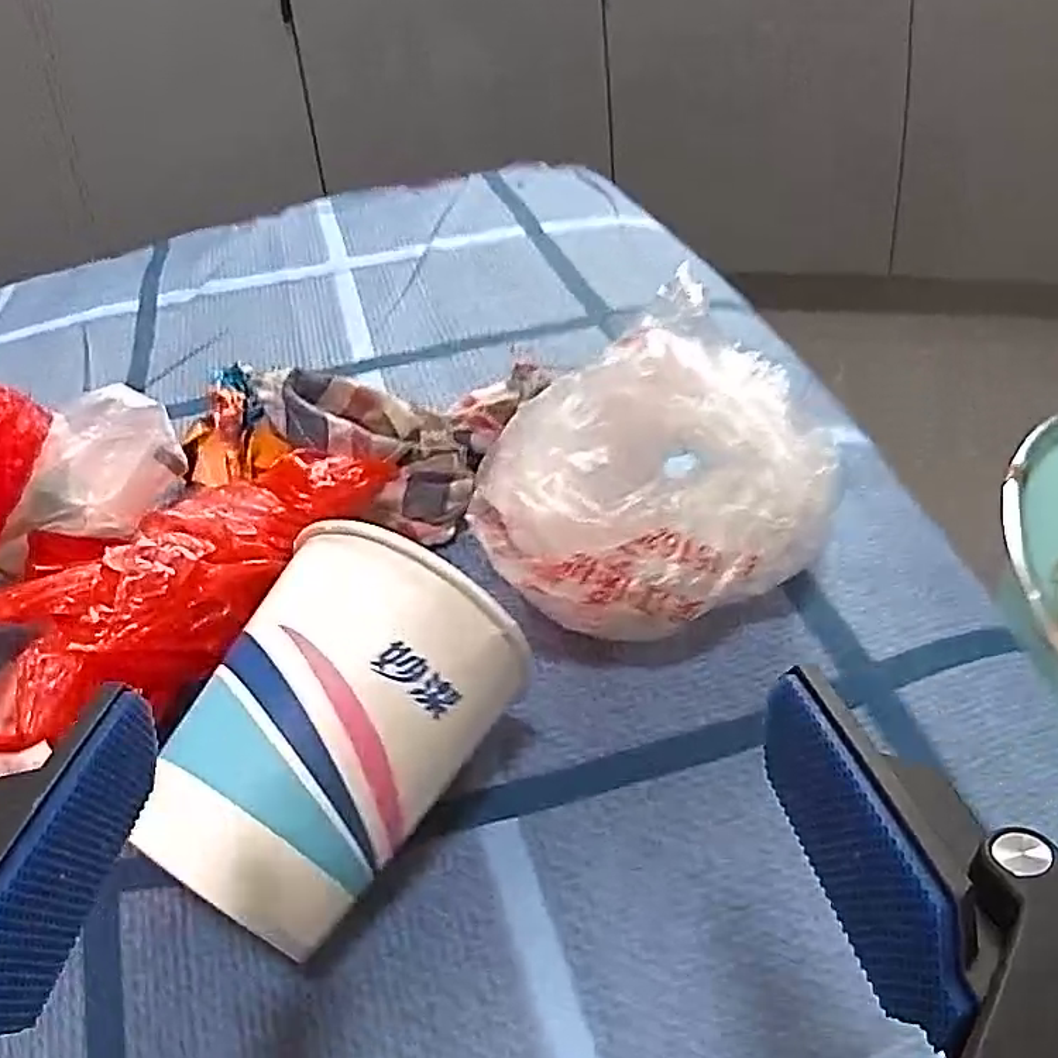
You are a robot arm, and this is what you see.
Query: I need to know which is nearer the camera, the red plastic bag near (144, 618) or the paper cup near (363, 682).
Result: paper cup
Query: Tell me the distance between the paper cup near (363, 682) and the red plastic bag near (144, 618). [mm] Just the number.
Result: 65
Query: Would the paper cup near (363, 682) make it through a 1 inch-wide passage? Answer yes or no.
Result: No.
